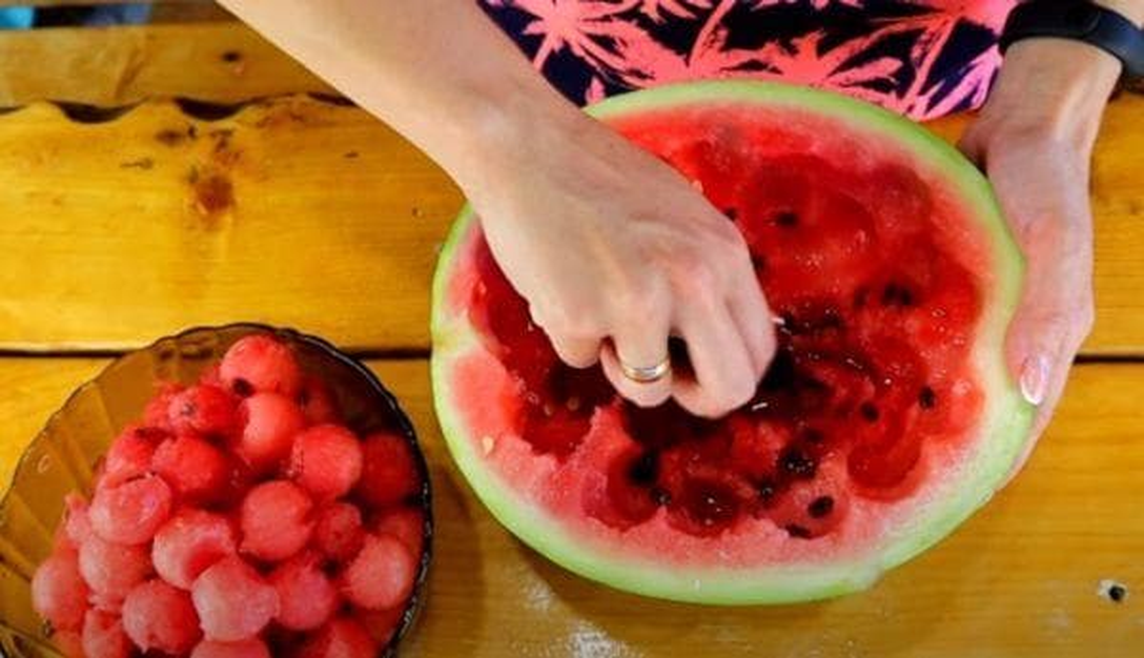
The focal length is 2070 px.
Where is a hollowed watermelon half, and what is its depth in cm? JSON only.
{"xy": [828, 391], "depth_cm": 85.3}
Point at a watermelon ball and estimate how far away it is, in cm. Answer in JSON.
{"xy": [233, 601], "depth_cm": 80.3}
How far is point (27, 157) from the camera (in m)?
1.037
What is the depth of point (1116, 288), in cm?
94.6
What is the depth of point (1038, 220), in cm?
84.4
